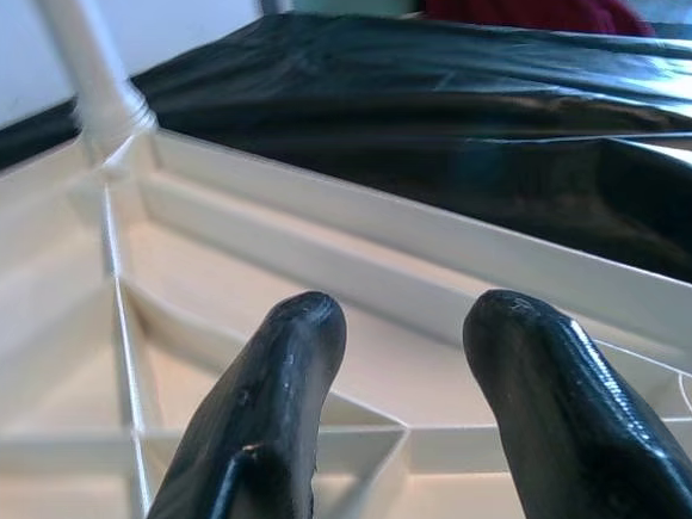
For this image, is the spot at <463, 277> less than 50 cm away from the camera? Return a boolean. true
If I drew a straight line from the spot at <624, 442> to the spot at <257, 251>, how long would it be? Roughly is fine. As the crow flies, the spot at <624, 442> to the spot at <257, 251> is 21 cm.
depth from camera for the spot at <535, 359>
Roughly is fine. The spot at <535, 359> is at a depth of 7 cm.
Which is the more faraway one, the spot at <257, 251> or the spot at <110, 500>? Comparing how far the spot at <257, 251> and the spot at <110, 500> are from the camera, the farther is the spot at <257, 251>.
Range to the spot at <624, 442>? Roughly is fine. The distance between the camera and the spot at <624, 442> comes out to 6 cm.
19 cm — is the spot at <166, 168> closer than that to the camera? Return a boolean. false
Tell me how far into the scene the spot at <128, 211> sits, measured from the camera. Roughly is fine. The distance between the lens and the spot at <128, 211> is 28 cm.
